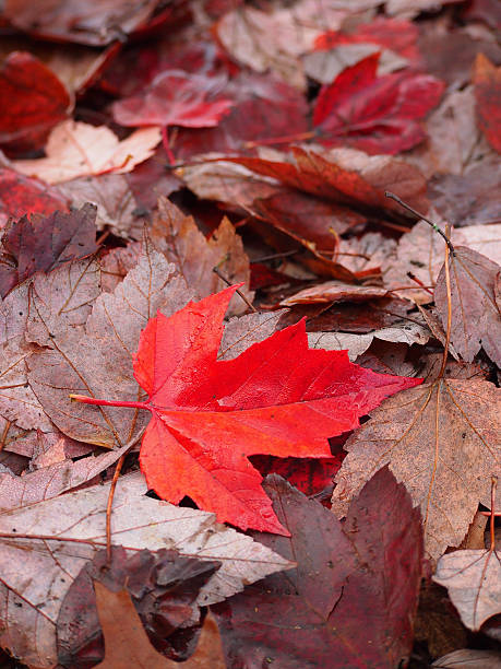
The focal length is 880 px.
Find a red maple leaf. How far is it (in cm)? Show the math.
Location: (241, 408)
Edge pixels: (74, 398), (418, 382)
Size in the image = √((418 - 74)² + (398 - 382)²) = 344 px
Actual size ≈ 9.6 cm
Distance = focal length × actual size / size in the image = 880 × 9.6 / 344 = 24.6 cm
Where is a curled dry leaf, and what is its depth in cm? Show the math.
Location: (103, 354)
Edge pixels: (61, 431), (159, 254)
Size in the image = √((159 - 61)² + (431 - 254)²) = 202 px
Actual size ≈ 6.0 cm
Distance = focal length × actual size / size in the image = 880 × 6.0 / 202 = 26.1 cm
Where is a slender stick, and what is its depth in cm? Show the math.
Location: (421, 216)
Edge pixels: (386, 190), (453, 246)
Size in the image = √((453 - 386)² + (246 - 190)²) = 87 px
Actual size ≈ 2.8 cm
Distance = focal length × actual size / size in the image = 880 × 2.8 / 87 = 28.3 cm
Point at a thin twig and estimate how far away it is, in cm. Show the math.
Location: (112, 492)
Edge pixels: (108, 563), (143, 427)
Size in the image = √((143 - 108)² + (563 - 427)²) = 140 px
Actual size ≈ 3.7 cm
Distance = focal length × actual size / size in the image = 880 × 3.7 / 140 = 23.3 cm
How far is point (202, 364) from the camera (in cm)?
25.0
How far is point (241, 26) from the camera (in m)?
0.42
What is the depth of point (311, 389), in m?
0.25
